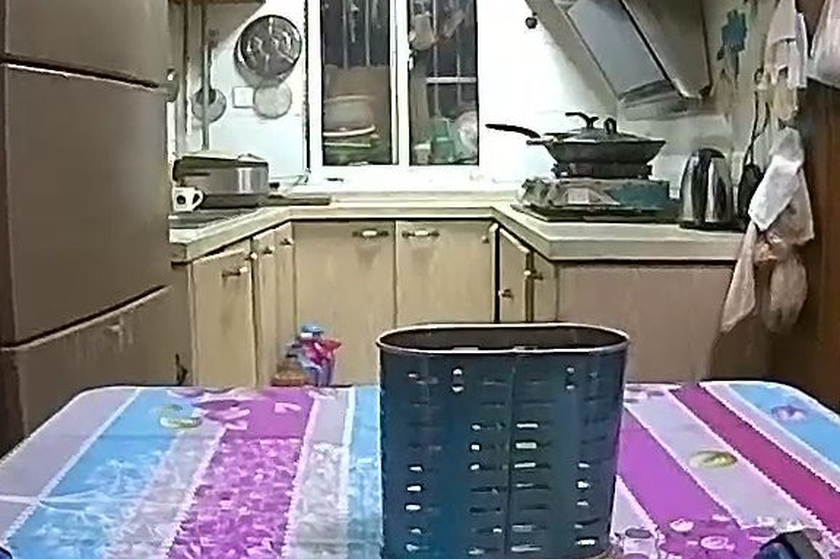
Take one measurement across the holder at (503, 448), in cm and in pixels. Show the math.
Actual span ≈ 14.5 cm
Opposite edges: (379, 449), (618, 449)
Span in pixels = 618 − 379 = 239 px
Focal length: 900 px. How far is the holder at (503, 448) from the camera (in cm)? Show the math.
Depth = focal length × actual span ÷ span in pixels = 900 × 14.5 ÷ 239 = 54.6 cm
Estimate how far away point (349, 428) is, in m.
0.82
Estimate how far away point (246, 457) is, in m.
0.73
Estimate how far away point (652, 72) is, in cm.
262.3
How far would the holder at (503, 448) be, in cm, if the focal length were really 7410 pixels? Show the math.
Depth = focal length × actual span ÷ span in pixels = 7410 × 14.5 ÷ 239 = 449.6 cm
